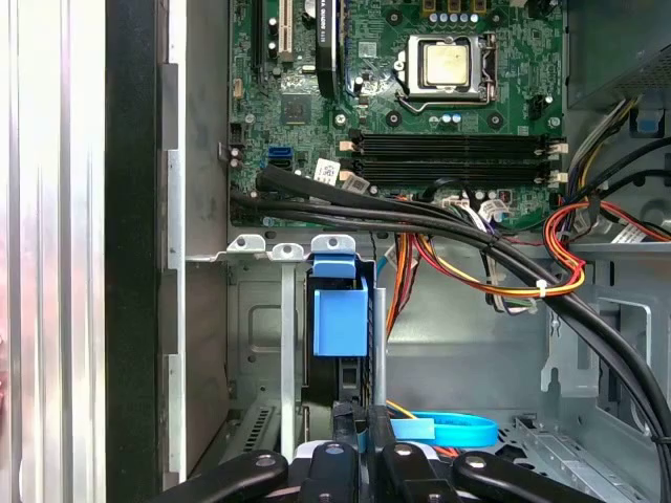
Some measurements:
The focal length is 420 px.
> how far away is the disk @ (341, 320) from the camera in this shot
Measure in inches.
Close to 6.4 in.
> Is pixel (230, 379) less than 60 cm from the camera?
Yes
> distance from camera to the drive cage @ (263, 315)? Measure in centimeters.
It's 31.6 cm away.
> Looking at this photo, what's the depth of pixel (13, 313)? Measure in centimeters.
About 32.0 cm.
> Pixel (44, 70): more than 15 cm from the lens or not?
Yes
